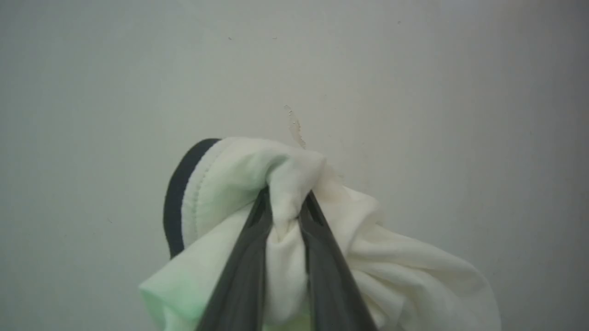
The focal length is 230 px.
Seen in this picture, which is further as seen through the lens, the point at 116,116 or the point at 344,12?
the point at 344,12

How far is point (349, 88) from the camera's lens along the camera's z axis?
332 millimetres

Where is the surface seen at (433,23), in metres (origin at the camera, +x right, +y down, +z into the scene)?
(0.220, -0.217, 0.348)

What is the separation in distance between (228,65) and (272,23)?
0.088 m

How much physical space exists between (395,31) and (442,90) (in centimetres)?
11.6

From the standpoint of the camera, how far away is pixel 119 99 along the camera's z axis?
285 mm

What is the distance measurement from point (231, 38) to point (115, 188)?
0.245 m

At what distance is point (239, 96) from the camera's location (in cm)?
30.9

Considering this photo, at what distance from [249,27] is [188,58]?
94 mm

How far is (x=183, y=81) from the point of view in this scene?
11.76 inches

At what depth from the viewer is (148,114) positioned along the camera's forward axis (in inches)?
11.37

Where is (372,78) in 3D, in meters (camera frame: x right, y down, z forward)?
(0.118, -0.122, 0.336)

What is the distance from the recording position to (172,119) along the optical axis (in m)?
0.292

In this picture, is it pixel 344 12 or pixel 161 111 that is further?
pixel 344 12

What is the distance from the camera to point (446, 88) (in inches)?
13.67

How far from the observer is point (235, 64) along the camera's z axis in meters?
0.311

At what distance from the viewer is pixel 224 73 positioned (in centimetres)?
30.8

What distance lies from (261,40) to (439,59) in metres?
0.274

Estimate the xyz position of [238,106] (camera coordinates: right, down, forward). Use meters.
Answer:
(-0.074, -0.073, 0.307)

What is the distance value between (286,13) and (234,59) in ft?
0.340
